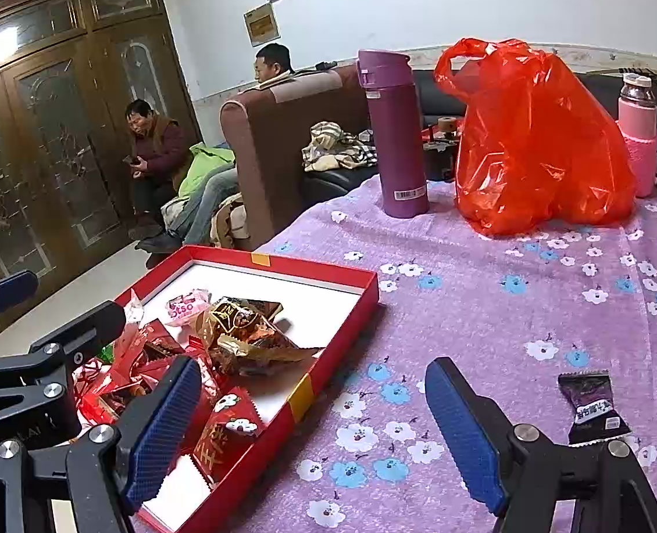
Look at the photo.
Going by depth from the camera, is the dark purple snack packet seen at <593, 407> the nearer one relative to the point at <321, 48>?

Yes.

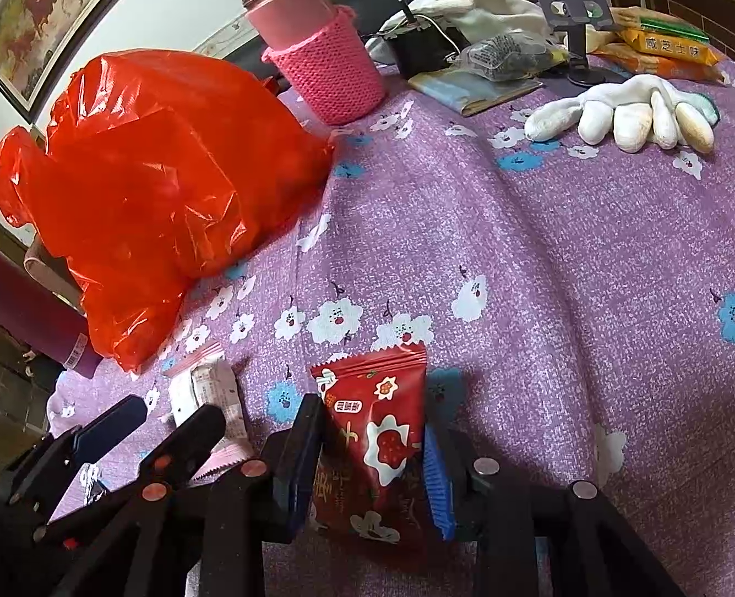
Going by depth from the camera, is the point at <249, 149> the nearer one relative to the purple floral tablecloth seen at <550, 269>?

No.

